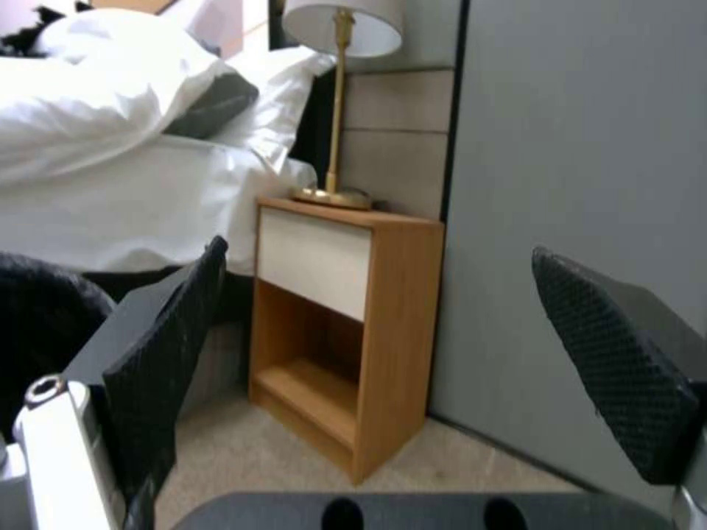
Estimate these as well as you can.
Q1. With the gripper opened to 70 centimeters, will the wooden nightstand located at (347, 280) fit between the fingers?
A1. Yes

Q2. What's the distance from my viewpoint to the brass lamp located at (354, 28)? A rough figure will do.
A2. Looks like 92 centimeters.

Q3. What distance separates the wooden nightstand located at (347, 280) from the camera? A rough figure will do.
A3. That's 73 centimeters.

